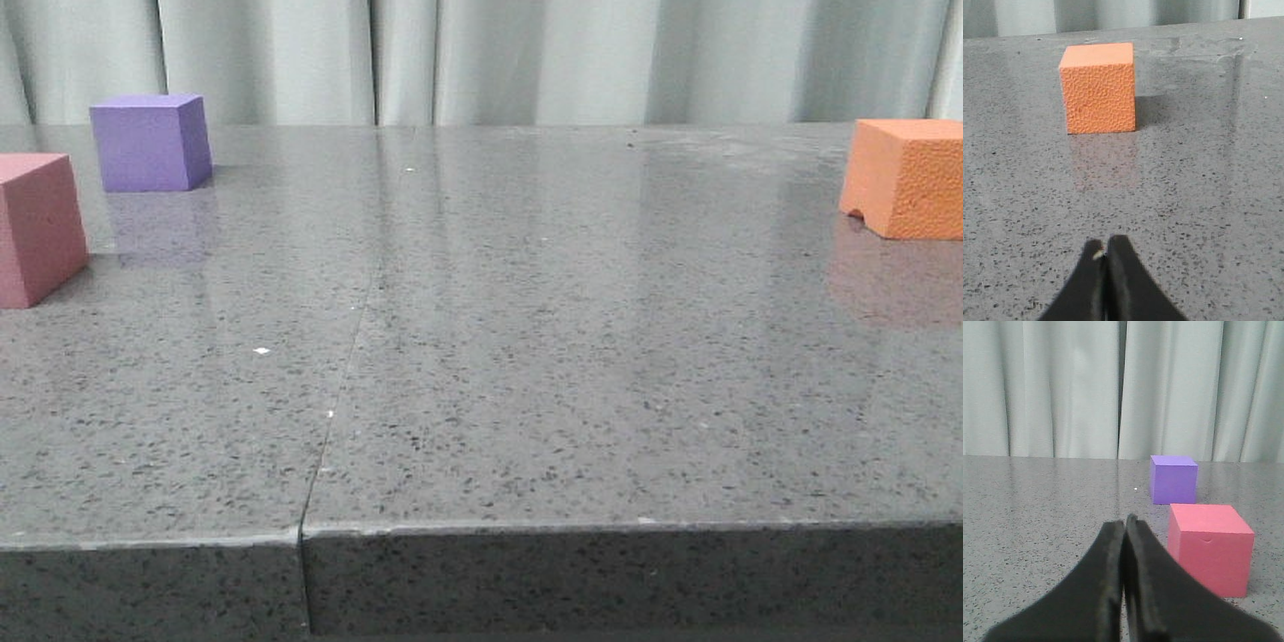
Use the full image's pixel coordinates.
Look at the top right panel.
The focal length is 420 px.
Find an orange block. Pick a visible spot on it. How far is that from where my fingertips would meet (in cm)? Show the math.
Where the fingertips would meet: pixel (1115, 270), depth: about 11.7 cm
Orange block: pixel (1097, 87), depth: about 33.8 cm
Forward = object depth - fingertip depth = 33.8 - 11.7 = 22.1 cm
Right of the fingertips: about -0.9 cm
Down from the fingertips: about -8.5 cm
Total distance = sqrt(forward^2 + right^2 + down^2) = sqrt(22.1^2 + (-0.9)^2 + (-8.5)^2) = 23.7 cm
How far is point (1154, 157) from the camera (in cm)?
31.5
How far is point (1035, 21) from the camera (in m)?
0.68
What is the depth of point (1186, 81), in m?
0.46
